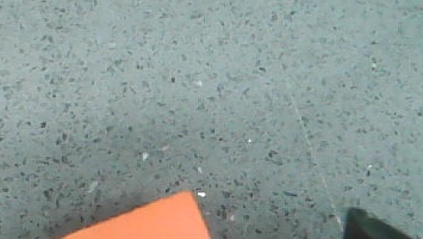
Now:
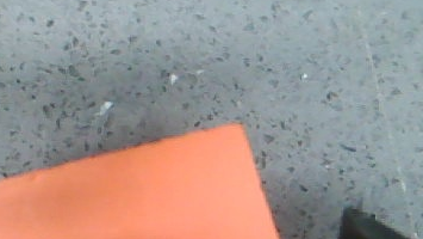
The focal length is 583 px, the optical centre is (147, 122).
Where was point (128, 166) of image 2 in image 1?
[110, 232]
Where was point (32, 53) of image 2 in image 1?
[31, 150]
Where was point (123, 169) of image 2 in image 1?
[106, 235]
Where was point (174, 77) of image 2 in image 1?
[145, 154]
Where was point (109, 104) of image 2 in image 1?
[96, 183]
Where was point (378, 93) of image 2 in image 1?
[309, 147]
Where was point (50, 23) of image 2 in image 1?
[43, 124]
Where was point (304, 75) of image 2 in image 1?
[249, 140]
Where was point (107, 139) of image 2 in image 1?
[98, 211]
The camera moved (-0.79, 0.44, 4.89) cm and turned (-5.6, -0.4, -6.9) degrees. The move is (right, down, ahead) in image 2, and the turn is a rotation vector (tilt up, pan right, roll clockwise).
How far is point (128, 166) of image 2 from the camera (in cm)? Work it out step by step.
Same point in image 1: (110, 232)
Lens distortion: small
With the camera's turn undone = (110, 232) rotated by (5.6, 0.4, 6.9) degrees = (105, 169)
Parallax in x = 105 − 128 = -23 px
Pixels from centre = 105 − 147 = -42 px
Depth = (focal length × move right − pixels from centre × move ahead) ÷ parallax = (583 × (-0.79) − (-42) × 4.89) ÷ (-23) = (-460.57 − (-205.38)) ÷ (-23) = -255.19 ÷ (-23) = 11.1 cm
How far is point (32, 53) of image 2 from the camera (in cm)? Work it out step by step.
Same point in image 1: (31, 150)
Lens distortion: small
With the camera's turn undone = (31, 150) rotated by (5.6, 0.4, 6.9) degrees = (36, 79)
Parallax in y = 79 − 53 = 26 px
Pixels from centre = 79 − 122 = -43 px
Depth = (focal length × move down − pixels from centre × move ahead) ÷ parallax = (583 × 0.44 − (-43) × 4.89) ÷ 26 = (256.52 − (-210.27)) ÷ 26 = 466.79 ÷ 26 = 18.0 cm
